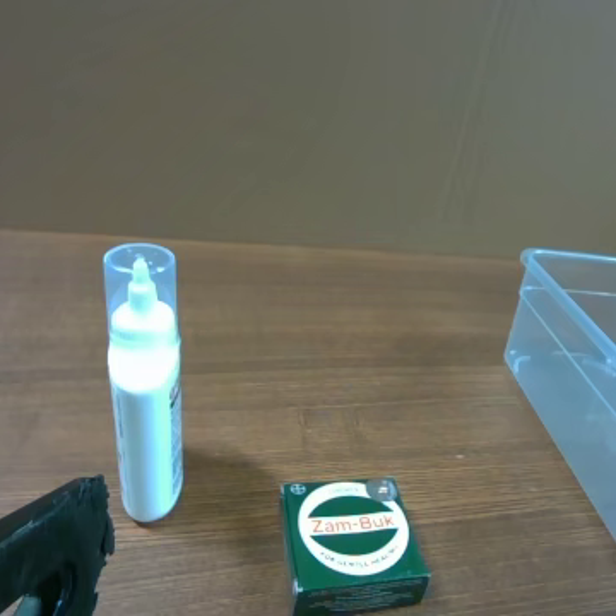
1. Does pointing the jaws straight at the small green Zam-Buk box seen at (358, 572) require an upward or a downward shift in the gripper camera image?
down
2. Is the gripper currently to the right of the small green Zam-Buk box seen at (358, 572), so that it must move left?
yep
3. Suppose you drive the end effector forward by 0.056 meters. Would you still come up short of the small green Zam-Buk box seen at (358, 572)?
yep
